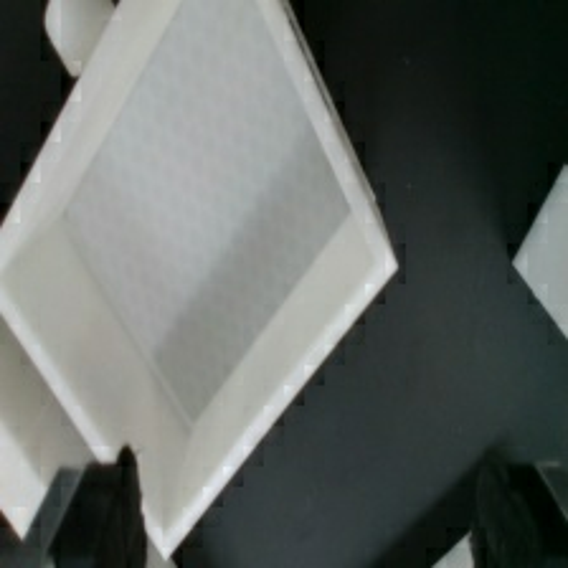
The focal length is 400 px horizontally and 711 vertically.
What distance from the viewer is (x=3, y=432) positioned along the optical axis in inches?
6.16

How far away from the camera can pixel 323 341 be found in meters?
0.128

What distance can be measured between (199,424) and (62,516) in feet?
0.349

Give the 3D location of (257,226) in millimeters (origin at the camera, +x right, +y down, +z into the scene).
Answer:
(-13, -12, 164)

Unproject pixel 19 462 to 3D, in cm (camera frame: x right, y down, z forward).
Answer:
(-10.7, 4.1, 15.9)

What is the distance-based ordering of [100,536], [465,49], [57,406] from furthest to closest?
[57,406] → [465,49] → [100,536]

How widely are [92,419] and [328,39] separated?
4.52 inches

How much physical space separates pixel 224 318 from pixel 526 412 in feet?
0.450

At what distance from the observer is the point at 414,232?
16.5 centimetres

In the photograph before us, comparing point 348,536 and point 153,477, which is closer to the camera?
point 153,477

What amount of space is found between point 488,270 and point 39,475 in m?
0.189

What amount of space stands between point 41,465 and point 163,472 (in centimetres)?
5.1

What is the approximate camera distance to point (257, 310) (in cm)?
17.1

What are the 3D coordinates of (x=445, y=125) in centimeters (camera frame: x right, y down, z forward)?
(6.1, -3.4, 15.6)

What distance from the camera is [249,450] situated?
0.137m

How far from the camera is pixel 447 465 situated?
0.188 m

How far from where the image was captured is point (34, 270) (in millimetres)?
140

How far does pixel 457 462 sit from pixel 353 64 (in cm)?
11.4

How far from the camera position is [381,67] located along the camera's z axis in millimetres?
152

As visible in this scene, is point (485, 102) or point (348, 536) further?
point (348, 536)

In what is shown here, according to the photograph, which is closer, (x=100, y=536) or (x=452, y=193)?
(x=100, y=536)

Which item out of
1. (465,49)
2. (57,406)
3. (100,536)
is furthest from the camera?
(57,406)

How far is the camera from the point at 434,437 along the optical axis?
0.608 ft
